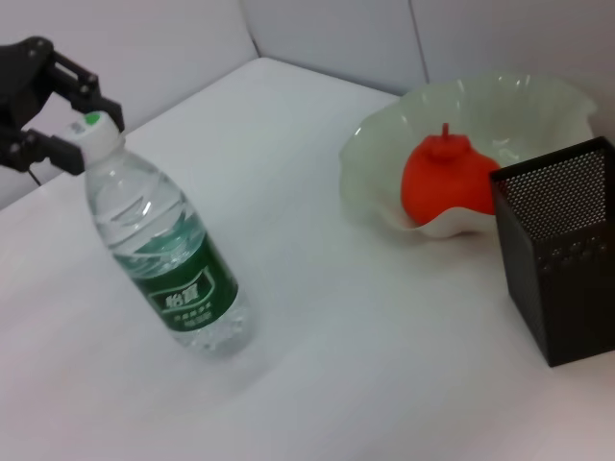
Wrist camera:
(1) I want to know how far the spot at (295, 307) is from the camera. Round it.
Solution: 49 cm.
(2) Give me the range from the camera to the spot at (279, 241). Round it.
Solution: 57 cm.
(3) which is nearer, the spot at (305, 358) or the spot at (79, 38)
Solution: The spot at (305, 358).
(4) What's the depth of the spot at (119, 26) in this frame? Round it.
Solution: 85 cm.
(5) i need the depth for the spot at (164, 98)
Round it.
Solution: 93 cm.
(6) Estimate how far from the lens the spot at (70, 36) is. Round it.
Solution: 82 cm.
